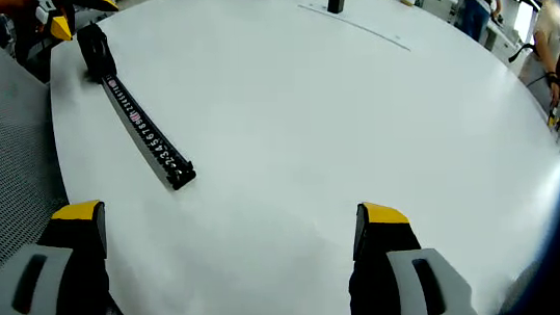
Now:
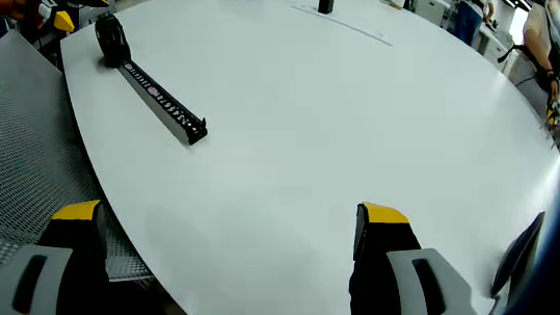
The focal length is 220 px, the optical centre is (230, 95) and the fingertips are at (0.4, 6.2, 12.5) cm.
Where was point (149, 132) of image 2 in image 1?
[129, 169]
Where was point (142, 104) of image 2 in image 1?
[124, 130]
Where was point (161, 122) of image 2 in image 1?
[142, 156]
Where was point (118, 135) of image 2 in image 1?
[96, 170]
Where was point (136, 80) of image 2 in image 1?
[118, 101]
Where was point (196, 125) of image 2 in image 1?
[182, 167]
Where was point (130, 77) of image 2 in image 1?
[112, 97]
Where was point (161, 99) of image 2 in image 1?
[143, 128]
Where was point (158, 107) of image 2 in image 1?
[139, 139]
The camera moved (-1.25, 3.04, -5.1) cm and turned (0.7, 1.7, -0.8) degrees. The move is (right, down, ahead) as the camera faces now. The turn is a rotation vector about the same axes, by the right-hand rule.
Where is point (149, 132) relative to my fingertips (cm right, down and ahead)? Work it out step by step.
In image 1: (129, 169)
Lens distortion: too large to triangulate
Depth by eye: about 24.1 cm
Right of the camera: about -9.5 cm
Down from the camera: about 4.3 cm
From the fingertips = (right, down, depth) - fingertips = (-9.5, 4.3, 24.1) - (0.4, 6.2, 12.5) = (-9.9, -1.9, 11.6) cm
Would the fingertips close on that exact spot? no
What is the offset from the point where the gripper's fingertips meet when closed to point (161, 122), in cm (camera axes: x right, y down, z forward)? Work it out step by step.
In image 1: (142, 156)
Lens distortion: too large to triangulate
Depth by eye: about 25.2 cm
Right of the camera: about -8.2 cm
Down from the camera: about 3.1 cm
From the fingertips = (right, down, depth) - fingertips = (-8.2, 3.1, 25.2) - (0.4, 6.2, 12.5) = (-8.6, -3.1, 12.7) cm
Would the fingertips close on that exact spot? no
